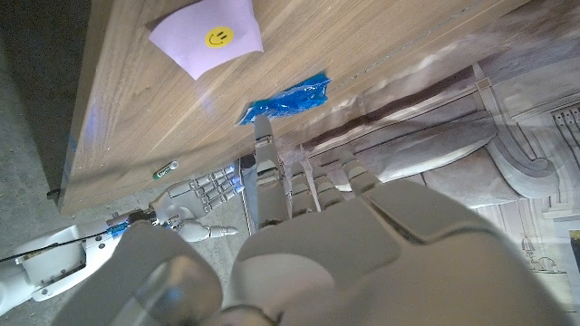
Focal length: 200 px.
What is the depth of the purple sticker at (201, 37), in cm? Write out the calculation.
True size ≈ 7.4 cm
Endpoints: (165, 53), (253, 16)
Size in the image = √((253 − 165)² + (53 − 16)²) = 95 px
Distance from the camera = focal length × true size ÷ size in the image = 200 × 7.4 ÷ 95 = 15.6 cm
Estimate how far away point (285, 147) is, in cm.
94.5
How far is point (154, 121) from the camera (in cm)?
28.3
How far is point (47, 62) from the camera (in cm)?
77.1
